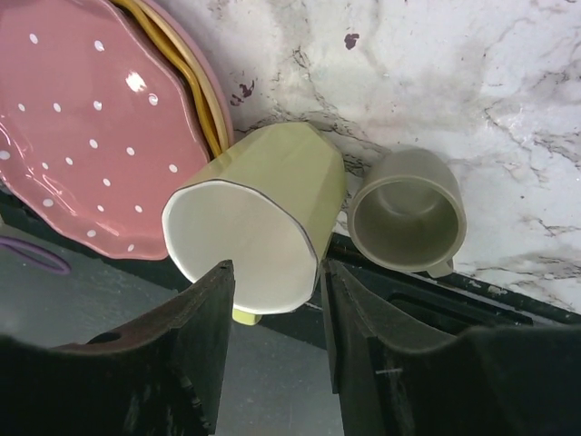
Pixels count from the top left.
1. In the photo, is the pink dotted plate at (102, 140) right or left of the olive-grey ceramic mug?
left
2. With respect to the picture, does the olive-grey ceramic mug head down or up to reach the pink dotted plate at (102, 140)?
up
